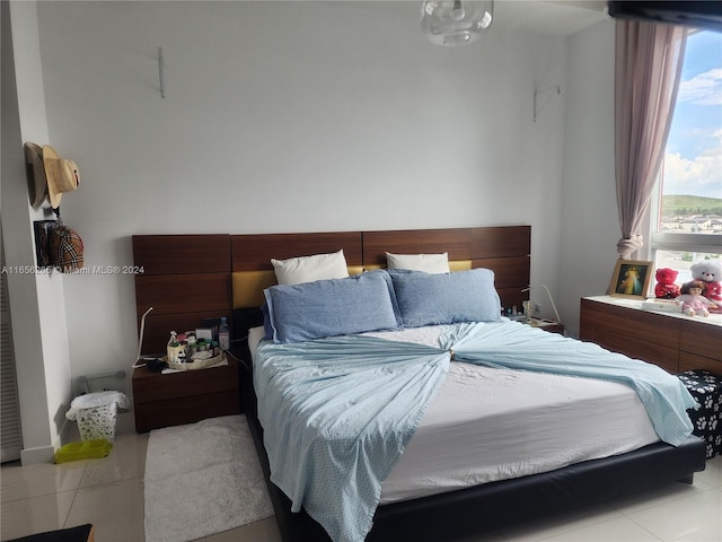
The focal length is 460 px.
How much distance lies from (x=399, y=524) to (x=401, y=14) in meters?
3.30

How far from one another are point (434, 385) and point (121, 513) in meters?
1.48

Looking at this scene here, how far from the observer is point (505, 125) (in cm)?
376

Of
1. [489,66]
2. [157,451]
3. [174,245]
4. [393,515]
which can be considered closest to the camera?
[393,515]

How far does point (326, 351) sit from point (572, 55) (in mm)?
3236

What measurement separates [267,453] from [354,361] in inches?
22.8

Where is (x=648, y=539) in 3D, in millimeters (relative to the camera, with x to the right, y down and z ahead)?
(1122, 1047, 1793)

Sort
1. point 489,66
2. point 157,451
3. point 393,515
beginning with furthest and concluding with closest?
1. point 489,66
2. point 157,451
3. point 393,515

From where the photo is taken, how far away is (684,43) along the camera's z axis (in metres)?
2.90

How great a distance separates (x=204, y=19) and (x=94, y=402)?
245cm

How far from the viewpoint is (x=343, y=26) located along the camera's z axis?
10.7ft

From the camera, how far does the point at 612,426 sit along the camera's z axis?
1.89 metres

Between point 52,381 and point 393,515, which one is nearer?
point 393,515

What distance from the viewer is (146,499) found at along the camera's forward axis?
2086mm

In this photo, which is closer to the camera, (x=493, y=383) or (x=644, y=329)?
(x=493, y=383)

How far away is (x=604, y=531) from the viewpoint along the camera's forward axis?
1844 millimetres

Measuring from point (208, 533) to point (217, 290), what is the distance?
157 cm

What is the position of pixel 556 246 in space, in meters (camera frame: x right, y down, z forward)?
(1.74, -0.22, 4.07)

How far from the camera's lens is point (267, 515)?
1987 millimetres

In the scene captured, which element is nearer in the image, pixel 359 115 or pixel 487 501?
pixel 487 501

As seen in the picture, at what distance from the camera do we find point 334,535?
57.9 inches

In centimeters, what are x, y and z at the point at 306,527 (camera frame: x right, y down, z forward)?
(-19, 87, 156)

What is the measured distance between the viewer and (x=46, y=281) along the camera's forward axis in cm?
254
